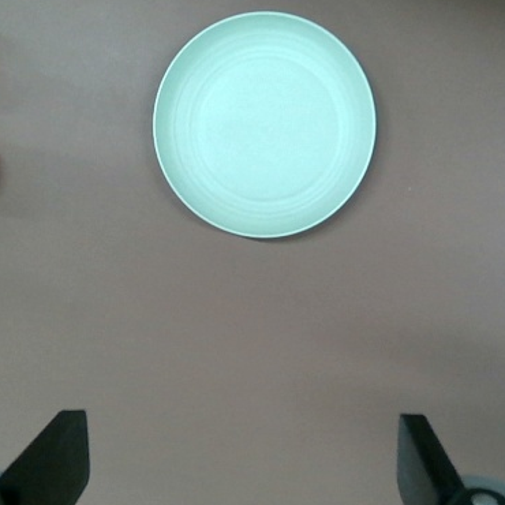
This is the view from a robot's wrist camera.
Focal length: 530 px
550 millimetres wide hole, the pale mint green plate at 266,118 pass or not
Yes.

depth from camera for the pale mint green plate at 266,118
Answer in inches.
21.8

